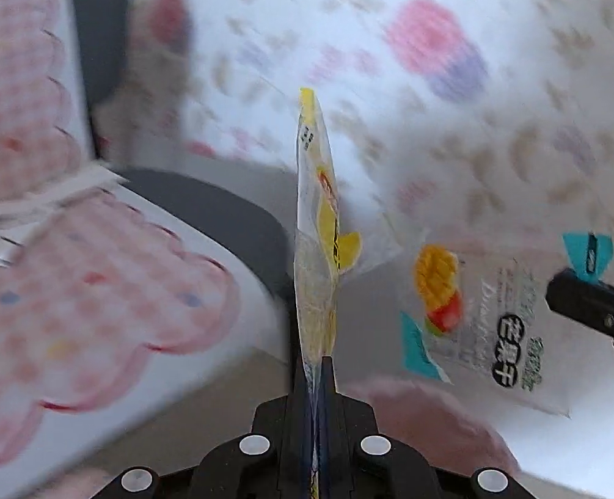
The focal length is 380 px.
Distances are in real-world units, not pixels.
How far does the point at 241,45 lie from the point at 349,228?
361 millimetres

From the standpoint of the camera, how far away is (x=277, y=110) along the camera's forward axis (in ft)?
1.906

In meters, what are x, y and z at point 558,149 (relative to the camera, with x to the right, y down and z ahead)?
(0.324, -0.136, 0.397)

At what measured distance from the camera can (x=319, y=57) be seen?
1.680 ft

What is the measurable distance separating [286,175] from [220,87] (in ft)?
0.674

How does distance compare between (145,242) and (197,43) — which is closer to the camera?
(145,242)

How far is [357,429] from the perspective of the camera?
84mm

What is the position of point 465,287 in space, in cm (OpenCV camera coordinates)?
(9.1, 2.1, 20.2)

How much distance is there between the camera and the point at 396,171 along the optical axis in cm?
52.7

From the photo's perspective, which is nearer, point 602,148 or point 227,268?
point 227,268

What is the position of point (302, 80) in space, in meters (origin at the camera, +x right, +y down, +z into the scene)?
(-0.007, -0.261, 0.540)

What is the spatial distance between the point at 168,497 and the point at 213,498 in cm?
1.3

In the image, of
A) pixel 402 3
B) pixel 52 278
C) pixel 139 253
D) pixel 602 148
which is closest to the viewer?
pixel 52 278

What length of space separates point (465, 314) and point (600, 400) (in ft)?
1.785

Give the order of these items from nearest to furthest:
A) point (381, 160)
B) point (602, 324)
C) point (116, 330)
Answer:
point (602, 324) < point (116, 330) < point (381, 160)

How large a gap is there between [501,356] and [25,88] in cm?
56.1

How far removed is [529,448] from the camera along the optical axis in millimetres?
577

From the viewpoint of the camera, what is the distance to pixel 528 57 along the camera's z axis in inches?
14.68

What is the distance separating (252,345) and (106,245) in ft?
0.511

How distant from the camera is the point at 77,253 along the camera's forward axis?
277mm

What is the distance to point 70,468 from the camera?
149mm

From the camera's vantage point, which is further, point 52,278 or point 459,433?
point 459,433

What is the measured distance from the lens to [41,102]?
1.225 ft
